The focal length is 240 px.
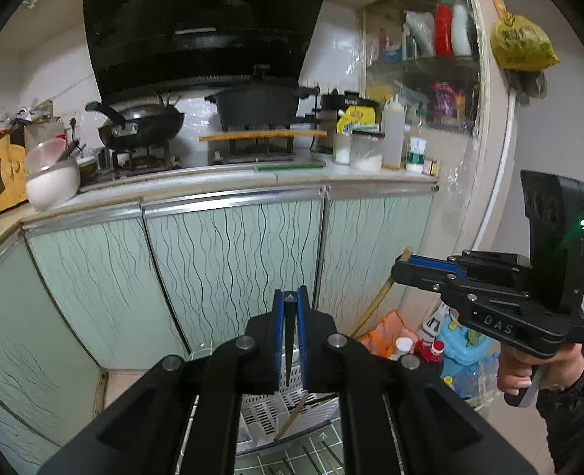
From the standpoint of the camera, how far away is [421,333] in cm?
78.9

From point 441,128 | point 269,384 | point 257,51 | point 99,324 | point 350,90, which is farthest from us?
point 350,90

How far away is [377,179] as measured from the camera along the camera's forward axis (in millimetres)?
611

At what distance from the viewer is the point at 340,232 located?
2.106ft

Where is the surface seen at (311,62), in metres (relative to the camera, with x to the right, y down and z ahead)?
(0.096, -0.841, 0.901)

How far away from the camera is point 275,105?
25.68 inches

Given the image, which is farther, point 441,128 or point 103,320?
point 441,128

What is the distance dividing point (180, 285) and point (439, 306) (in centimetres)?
87.9

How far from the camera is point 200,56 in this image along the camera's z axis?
66.4 centimetres

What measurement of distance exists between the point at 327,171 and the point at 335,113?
0.367 meters

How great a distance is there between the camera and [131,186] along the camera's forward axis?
0.472 metres

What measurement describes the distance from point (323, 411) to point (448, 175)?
751mm

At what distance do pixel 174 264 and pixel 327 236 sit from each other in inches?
16.31

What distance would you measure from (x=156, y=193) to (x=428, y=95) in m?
0.975

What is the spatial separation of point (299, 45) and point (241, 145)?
489 millimetres

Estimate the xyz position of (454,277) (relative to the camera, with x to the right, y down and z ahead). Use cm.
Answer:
(11.3, 2.7, 13.3)

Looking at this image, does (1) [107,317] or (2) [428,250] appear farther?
(2) [428,250]

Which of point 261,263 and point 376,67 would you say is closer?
point 261,263

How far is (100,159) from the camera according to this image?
2.191 feet

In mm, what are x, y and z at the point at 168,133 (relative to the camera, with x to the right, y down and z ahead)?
(-401, -343, 637)

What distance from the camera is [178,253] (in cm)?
53.8

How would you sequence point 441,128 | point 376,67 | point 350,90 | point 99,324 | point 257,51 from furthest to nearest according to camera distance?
point 350,90
point 376,67
point 257,51
point 441,128
point 99,324

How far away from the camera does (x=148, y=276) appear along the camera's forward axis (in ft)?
1.758
